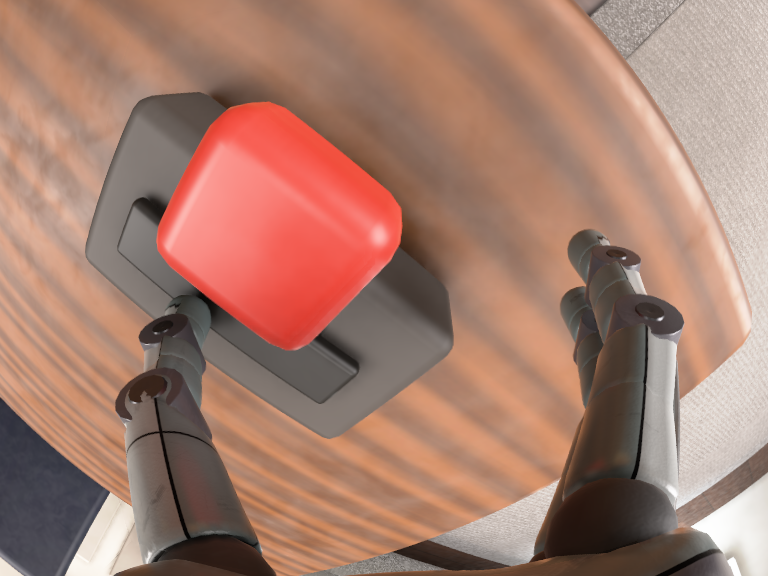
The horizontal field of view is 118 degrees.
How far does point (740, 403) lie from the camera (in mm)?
1182

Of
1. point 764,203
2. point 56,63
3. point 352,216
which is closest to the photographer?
point 352,216

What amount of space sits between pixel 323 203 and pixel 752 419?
2.450 metres

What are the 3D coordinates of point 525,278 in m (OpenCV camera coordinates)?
(0.072, -0.005, 0.180)

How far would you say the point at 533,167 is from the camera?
0.504 feet

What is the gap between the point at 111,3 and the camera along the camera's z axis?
0.396ft

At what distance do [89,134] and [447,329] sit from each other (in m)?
0.224

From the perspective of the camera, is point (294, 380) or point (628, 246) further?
point (628, 246)

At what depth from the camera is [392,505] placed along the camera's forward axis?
11.60 inches

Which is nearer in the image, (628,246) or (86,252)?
(86,252)

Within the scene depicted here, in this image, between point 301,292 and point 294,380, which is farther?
point 294,380

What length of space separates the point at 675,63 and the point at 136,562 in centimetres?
287.7

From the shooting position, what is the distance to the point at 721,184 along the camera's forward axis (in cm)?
77.4

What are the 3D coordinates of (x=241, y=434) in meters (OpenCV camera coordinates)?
(-0.112, 0.115, 0.263)

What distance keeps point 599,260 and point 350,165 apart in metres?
0.074

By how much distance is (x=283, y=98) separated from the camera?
0.148 metres

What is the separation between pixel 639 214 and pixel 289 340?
0.176m

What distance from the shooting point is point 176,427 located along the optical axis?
66mm

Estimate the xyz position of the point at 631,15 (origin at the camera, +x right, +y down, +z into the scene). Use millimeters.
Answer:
(622, -684, 616)

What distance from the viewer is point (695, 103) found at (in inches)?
26.97

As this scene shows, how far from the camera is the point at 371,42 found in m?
0.134

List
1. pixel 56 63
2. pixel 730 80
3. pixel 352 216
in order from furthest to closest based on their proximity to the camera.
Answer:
pixel 730 80
pixel 56 63
pixel 352 216

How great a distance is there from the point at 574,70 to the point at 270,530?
1.597 feet
